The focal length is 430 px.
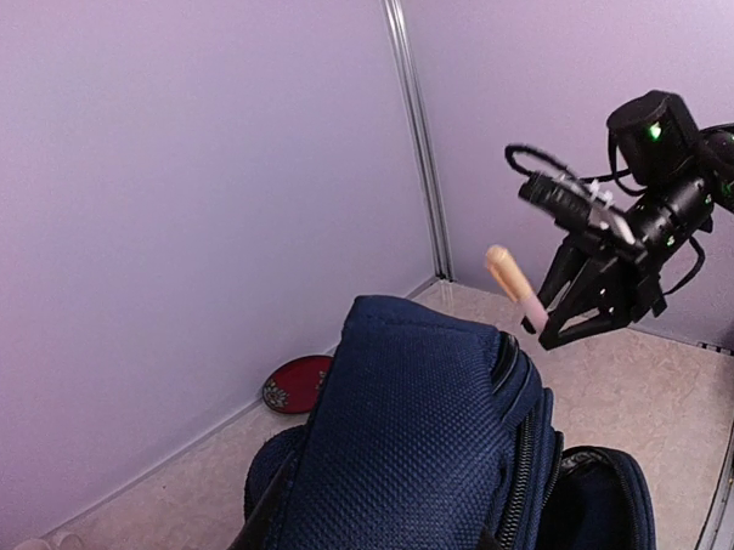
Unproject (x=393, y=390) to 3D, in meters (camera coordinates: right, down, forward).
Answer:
(0.005, 0.023, 0.085)

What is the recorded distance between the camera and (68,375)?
20.33 inches

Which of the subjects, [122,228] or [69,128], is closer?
[69,128]

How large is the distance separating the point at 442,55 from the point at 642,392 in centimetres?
73.3

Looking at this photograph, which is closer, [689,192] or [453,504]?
[453,504]

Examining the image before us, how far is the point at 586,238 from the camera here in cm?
30.7

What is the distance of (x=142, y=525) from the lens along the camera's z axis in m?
0.512

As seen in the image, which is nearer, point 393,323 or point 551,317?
point 393,323

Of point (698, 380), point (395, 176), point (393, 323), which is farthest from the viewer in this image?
point (395, 176)

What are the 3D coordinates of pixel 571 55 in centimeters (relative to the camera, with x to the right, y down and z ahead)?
(35.2, -37.6, 61.2)

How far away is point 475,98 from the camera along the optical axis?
0.799 meters

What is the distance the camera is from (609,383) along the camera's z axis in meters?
0.594

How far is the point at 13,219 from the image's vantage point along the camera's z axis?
0.431 m

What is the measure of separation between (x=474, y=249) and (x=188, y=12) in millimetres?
771

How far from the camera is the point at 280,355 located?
31.13 inches

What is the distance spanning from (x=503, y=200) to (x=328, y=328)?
450 mm

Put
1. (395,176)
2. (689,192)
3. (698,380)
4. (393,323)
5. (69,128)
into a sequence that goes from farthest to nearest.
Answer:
(395,176) > (698,380) > (69,128) > (689,192) > (393,323)

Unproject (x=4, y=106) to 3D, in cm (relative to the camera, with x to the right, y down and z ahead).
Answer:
(-47.3, -22.0, 38.7)

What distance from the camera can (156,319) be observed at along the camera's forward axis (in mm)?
607

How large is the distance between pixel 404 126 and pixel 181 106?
1.637 feet

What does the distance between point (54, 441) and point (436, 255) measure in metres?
0.913

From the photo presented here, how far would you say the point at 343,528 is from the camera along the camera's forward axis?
2.19 inches

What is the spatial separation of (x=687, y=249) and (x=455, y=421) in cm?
77.7
